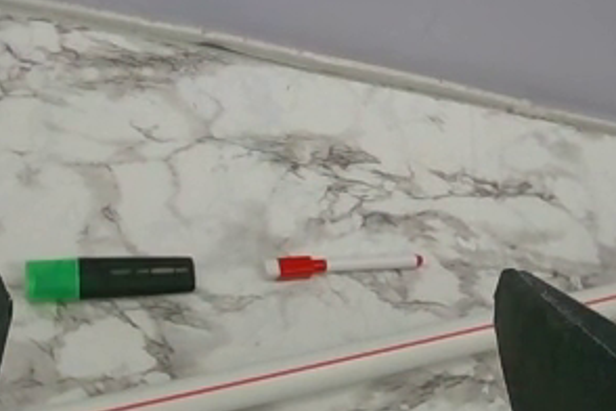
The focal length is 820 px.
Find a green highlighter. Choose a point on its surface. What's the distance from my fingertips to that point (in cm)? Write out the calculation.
Where the fingertips would meet: at (250, 290), depth ≈ 14.9 cm
Green highlighter: at (68, 279), depth ≈ 50.1 cm
Ahead = object depth - fingertip depth = 50.1 - 14.9 = 35.2 cm
Right of the fingertips ≈ -12.7 cm
Down from the fingertips ≈ 3.8 cm
Straight-line distance = √(ahead² + right² + down²) = √(35.2² + (-12.7)² + 3.8²) = 37.6 cm
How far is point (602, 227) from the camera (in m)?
0.629
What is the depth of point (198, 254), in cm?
54.6
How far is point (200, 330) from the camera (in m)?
0.519
